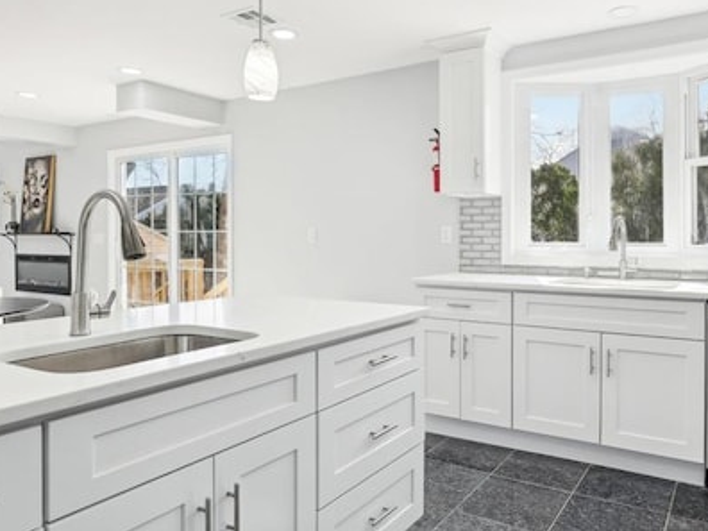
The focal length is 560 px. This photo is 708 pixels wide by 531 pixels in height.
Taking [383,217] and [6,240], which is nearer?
[383,217]

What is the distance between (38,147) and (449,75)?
5471mm

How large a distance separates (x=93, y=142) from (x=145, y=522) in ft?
19.1

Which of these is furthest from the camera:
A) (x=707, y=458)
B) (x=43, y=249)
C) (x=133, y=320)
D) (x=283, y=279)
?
(x=43, y=249)

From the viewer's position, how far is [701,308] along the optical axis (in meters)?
2.39

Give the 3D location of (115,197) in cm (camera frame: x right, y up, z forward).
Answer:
(-62, 18, 155)

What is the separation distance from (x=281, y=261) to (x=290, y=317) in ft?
9.51

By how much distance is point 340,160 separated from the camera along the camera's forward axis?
14.0 ft

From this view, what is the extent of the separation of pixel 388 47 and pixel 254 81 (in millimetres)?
1779

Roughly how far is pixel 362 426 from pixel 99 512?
2.63 ft

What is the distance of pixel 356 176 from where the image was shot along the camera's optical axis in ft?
13.7

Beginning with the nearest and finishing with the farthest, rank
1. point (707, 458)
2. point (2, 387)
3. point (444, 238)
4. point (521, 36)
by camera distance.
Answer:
1. point (2, 387)
2. point (707, 458)
3. point (521, 36)
4. point (444, 238)

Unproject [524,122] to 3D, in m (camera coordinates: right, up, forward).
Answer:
(1.12, 0.94, 3.50)

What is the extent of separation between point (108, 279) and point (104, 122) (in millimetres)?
1636

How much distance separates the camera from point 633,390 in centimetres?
259

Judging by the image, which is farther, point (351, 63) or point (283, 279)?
point (283, 279)

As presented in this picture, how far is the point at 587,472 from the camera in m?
2.69

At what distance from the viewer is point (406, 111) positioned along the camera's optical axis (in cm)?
386

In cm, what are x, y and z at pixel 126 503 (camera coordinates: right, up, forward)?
(-43, -45, 116)

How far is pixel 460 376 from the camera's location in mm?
3140

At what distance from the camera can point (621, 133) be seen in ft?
10.7

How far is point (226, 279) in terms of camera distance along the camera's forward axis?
5.18m

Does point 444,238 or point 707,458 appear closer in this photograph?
point 707,458
